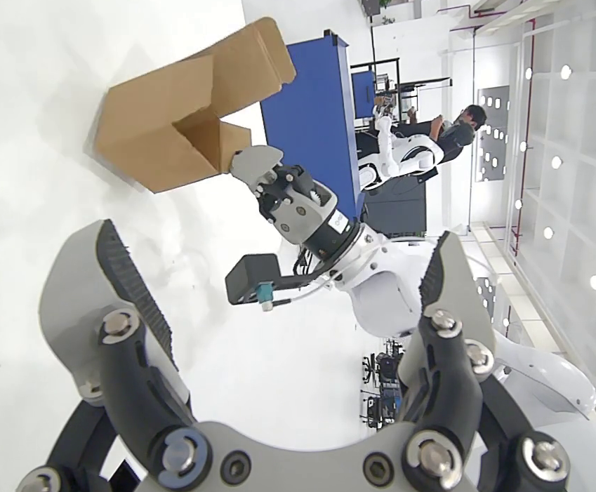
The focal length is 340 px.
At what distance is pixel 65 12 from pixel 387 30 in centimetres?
819.0

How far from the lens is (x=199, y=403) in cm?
46.9

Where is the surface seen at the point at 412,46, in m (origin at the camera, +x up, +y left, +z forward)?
(4.264, -2.447, 6.877)

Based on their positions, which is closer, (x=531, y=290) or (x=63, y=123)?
(x=63, y=123)

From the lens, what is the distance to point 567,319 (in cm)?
617.4

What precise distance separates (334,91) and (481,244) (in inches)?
292.92

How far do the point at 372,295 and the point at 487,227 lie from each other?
26.680 ft

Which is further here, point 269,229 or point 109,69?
point 269,229

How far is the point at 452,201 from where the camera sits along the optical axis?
23.647 ft

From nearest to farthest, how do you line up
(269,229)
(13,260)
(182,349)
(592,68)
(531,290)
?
(13,260) → (182,349) → (269,229) → (592,68) → (531,290)

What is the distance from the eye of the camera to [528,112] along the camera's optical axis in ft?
22.246

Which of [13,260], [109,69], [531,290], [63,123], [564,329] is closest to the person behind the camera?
[13,260]

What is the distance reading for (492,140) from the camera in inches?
273.95

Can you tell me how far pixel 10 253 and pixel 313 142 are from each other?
971 millimetres

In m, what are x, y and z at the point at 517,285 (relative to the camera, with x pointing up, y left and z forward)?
(-0.853, -4.734, 7.065)

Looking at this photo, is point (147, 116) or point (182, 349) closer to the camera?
point (147, 116)

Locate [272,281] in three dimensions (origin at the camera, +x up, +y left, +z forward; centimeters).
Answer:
(-3.2, 2.3, 30.8)

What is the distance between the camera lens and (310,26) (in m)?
3.868

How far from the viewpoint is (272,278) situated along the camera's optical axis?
0.308m

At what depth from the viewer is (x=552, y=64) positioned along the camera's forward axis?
6136 mm

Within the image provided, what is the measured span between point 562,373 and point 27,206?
66.5cm

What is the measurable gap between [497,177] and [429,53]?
3.038 m

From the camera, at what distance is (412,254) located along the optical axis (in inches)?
14.39
